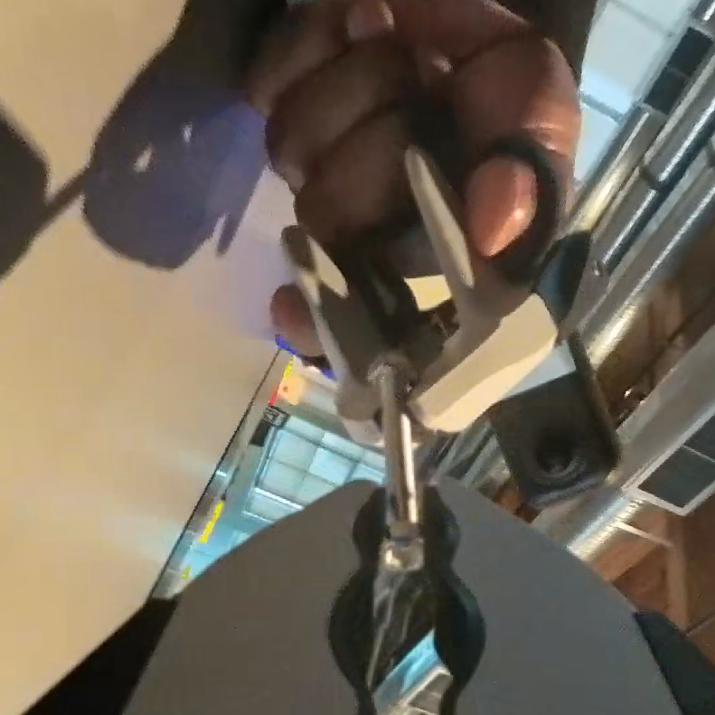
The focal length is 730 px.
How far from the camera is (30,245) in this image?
155 millimetres

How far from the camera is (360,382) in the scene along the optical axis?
0.186 meters

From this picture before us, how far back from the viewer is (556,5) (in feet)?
0.887

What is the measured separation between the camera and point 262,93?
0.239 metres

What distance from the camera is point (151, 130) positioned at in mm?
200

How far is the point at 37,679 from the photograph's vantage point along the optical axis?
0.950 feet

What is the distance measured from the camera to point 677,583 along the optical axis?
10.378 feet

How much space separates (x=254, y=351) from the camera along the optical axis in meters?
0.592
